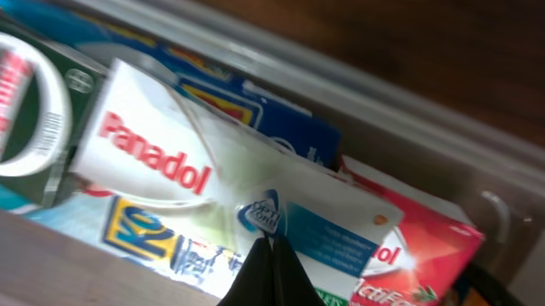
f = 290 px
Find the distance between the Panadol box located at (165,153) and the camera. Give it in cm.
10.9
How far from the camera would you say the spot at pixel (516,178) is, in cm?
15.8
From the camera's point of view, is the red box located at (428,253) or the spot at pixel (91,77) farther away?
red box located at (428,253)
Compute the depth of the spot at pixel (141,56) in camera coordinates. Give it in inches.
5.0
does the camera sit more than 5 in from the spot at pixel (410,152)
Yes
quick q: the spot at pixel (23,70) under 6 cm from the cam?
No
